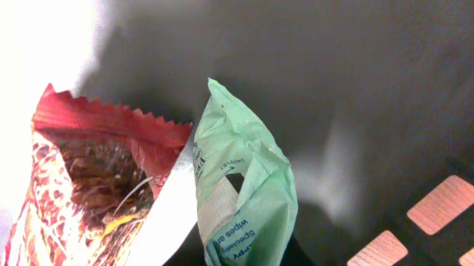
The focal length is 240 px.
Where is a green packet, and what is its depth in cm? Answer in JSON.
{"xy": [246, 191], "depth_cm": 6.3}
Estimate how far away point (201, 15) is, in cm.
8.2
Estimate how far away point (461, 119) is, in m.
0.106
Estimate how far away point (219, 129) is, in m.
0.082
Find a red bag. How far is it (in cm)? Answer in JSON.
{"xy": [107, 148], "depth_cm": 7.4}
